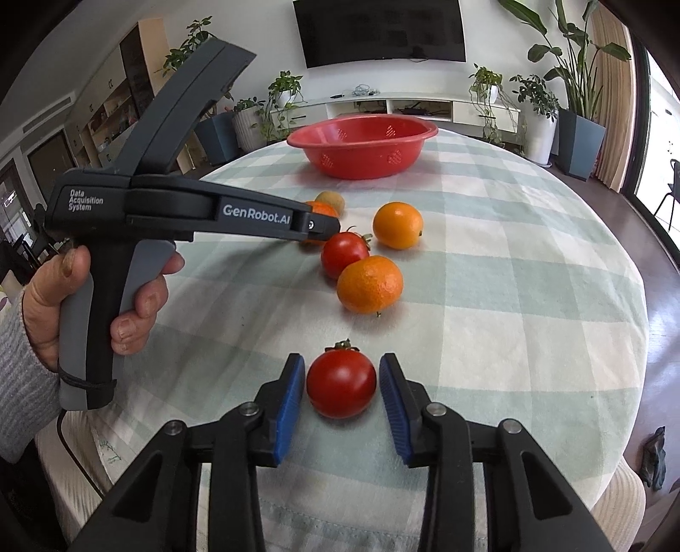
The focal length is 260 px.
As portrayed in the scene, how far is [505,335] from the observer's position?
13.0 centimetres

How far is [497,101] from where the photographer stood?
4.152ft

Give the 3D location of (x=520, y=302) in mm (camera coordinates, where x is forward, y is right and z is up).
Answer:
(142, 119, -5)

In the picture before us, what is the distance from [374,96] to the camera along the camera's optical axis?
5.222 feet

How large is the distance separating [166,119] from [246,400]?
0.460 ft

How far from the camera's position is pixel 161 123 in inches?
2.72

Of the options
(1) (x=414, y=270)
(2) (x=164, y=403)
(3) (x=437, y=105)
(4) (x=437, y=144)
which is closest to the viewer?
(2) (x=164, y=403)

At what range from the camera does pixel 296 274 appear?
0.19 meters

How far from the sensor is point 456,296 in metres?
0.16

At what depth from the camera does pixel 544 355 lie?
0.12m

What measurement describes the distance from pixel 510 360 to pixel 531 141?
2209 millimetres

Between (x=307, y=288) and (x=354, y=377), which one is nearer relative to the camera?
(x=354, y=377)

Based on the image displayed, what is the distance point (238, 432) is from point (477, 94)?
214.3 centimetres

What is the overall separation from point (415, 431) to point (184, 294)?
204mm

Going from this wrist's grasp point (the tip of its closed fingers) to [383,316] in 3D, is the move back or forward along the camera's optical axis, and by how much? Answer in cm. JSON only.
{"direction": "forward", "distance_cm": 2.5}

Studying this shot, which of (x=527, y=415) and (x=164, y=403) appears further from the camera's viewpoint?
(x=164, y=403)

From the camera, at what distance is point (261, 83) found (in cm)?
175.3

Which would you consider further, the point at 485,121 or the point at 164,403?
the point at 485,121

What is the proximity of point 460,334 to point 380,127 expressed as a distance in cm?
35.8

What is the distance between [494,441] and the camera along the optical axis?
63 millimetres

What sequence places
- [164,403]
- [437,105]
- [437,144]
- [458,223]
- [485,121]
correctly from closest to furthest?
[164,403]
[458,223]
[437,144]
[485,121]
[437,105]

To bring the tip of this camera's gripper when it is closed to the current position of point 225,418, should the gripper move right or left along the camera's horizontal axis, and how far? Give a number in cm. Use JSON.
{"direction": "left", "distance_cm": 3.9}

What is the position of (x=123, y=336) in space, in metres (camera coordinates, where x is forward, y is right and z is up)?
(0.099, -0.113, -0.021)

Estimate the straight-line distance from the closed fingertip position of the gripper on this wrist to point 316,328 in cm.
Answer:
3.4

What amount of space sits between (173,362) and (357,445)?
0.13 meters

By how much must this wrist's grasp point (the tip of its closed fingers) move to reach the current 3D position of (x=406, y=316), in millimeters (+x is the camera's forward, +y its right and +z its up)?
(22, 38, 23)

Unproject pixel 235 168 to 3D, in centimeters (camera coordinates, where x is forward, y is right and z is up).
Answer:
(40.6, -19.2, 23.0)
